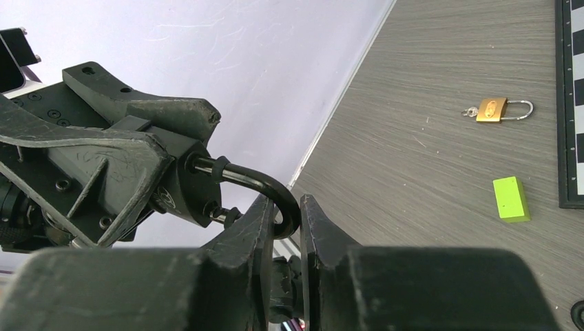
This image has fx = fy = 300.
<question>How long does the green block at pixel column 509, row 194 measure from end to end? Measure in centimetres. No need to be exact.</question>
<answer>It's 5 cm long.</answer>
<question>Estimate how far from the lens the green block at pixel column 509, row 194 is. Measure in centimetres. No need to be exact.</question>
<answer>About 35 cm.</answer>
